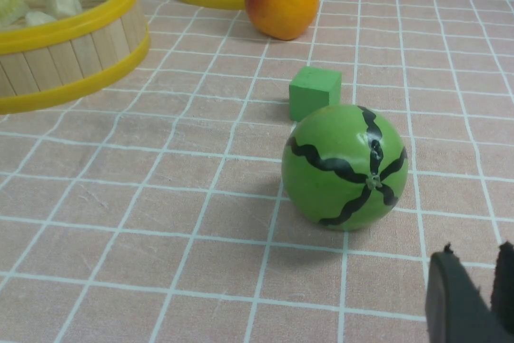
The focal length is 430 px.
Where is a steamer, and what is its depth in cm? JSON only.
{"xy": [63, 52], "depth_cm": 36.9}
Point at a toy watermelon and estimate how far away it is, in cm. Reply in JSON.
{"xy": [343, 166], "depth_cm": 23.0}
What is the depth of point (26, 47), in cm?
34.8
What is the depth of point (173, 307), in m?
0.241
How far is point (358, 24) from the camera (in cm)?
53.0
